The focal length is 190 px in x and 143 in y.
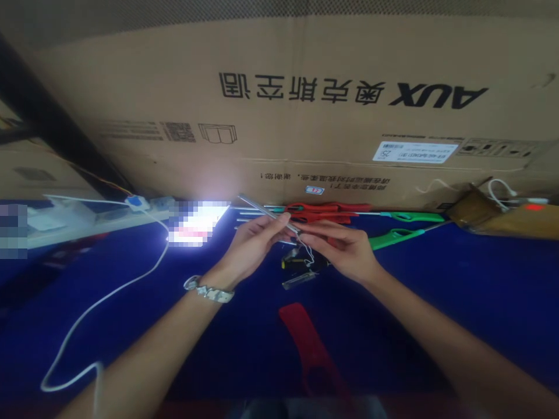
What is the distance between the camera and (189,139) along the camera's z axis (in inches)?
13.58

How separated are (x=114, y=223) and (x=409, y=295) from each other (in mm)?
530

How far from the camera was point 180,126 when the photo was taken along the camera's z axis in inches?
12.85

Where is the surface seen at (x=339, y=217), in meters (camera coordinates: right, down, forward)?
(0.138, 0.024, 0.422)

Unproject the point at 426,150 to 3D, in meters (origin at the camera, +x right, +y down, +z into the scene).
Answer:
(0.276, -0.148, 0.336)

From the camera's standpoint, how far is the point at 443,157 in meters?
0.345

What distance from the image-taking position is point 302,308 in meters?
0.274

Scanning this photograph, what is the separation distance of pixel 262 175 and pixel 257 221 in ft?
0.581

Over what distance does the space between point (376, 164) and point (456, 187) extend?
0.226 m

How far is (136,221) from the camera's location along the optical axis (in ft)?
1.289

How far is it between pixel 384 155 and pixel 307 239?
0.897 ft

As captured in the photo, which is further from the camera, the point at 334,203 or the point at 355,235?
the point at 334,203

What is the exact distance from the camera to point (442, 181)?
1.305 feet

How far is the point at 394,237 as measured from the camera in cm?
39.2

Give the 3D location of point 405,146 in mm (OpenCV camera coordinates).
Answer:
(234, -154, 332)

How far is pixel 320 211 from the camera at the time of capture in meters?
0.438

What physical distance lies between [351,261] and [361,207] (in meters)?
0.290

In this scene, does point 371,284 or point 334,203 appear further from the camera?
point 334,203

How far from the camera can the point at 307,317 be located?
10.31 inches

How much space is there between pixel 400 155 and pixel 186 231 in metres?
0.480
